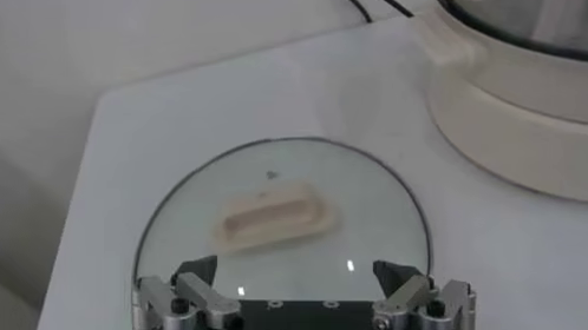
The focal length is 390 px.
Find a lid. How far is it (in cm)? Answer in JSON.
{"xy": [295, 206], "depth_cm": 34.2}
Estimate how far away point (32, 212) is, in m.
0.727
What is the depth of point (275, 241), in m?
0.339
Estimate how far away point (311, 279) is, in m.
0.334
